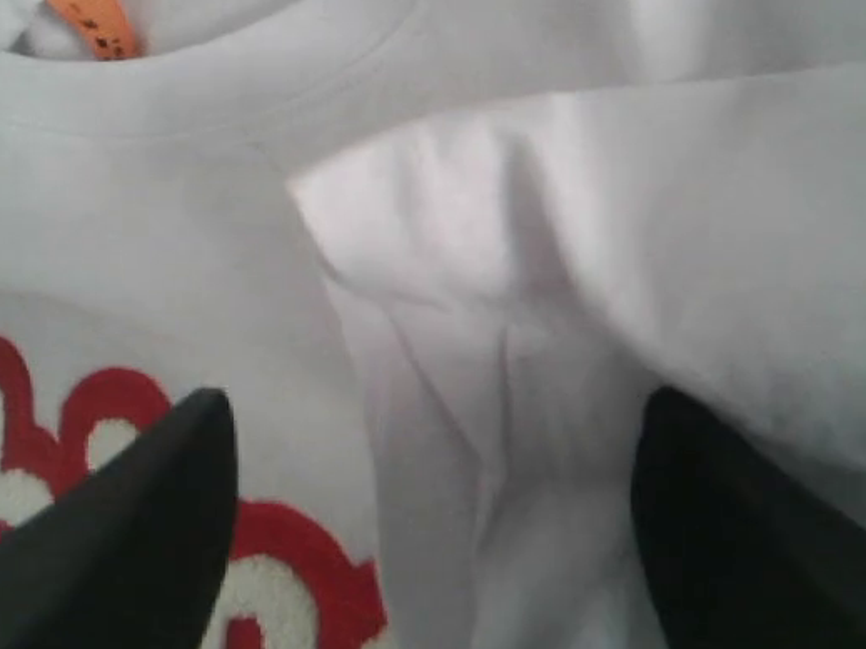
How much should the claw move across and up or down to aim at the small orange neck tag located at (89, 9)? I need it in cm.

The move is 7.8cm left and 5.3cm up.

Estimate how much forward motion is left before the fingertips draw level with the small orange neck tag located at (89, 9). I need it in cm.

Close to 9.3cm.

